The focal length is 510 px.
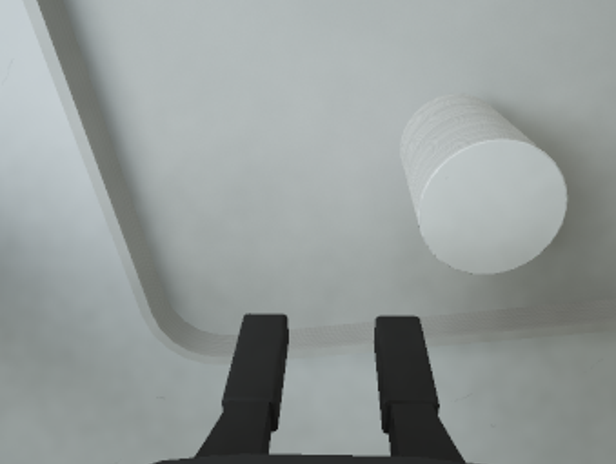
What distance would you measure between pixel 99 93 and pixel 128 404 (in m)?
0.203

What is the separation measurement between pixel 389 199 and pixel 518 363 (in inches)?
5.29

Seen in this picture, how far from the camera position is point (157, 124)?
0.252 meters

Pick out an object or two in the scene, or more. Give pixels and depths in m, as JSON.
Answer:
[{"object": "tray", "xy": [322, 64], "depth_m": 0.233}, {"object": "cylinder", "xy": [480, 186], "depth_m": 0.166}]

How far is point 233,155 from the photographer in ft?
0.838

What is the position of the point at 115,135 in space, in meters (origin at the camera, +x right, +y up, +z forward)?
(-0.095, 0.047, 0.257)

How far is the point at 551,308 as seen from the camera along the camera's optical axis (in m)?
0.272

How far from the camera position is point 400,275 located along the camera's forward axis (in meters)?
0.276

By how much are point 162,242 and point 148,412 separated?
0.132 m

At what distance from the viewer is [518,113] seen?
23.4cm

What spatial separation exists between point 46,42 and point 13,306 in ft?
0.551

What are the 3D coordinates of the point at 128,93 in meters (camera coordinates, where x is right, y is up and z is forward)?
(-0.085, 0.065, 0.247)

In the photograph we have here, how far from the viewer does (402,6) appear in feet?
0.723

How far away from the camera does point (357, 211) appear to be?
10.33 inches

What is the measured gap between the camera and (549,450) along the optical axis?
32.5 cm
